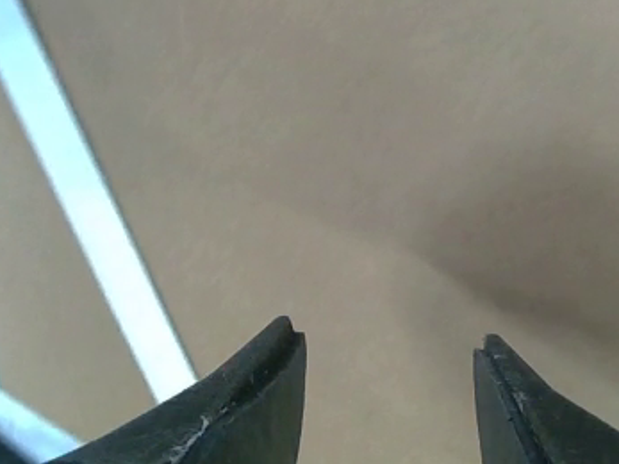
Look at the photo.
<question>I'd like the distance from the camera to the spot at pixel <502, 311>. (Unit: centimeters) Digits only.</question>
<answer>16.5</answer>
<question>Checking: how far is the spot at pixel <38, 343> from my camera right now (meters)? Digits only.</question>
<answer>0.302</answer>
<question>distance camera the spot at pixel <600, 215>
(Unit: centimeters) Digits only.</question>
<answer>14.3</answer>
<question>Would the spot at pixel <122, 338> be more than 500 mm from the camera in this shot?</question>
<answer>nope</answer>
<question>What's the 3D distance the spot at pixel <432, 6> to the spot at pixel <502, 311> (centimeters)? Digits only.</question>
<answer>7.2</answer>
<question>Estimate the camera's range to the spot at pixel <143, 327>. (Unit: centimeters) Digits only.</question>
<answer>25.5</answer>
